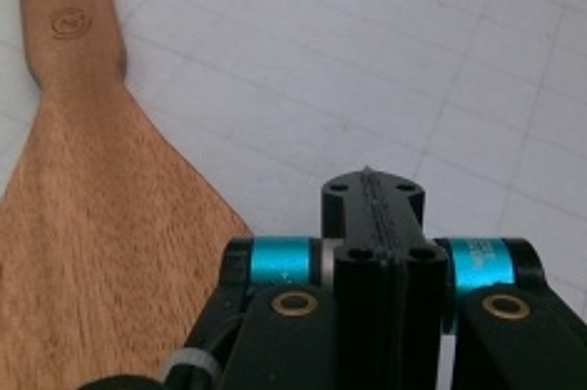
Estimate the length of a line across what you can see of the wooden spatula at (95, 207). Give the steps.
Actual span ≈ 5.4 cm
Edges: (6, 193), (244, 232)
Span in pixels = √((244 − 6)² + (232 − 193)²) = 241 px
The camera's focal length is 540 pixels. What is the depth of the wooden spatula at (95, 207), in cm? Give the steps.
Distance = focal length × actual span / span in pixels = 540 × 5.4 / 241 = 12.1 cm
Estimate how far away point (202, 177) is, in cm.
12.8
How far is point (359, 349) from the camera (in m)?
0.077
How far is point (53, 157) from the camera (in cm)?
12.4
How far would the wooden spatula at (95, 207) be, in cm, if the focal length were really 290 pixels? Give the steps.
Distance = focal length × actual span / span in pixels = 290 × 5.4 / 241 = 6.5 cm
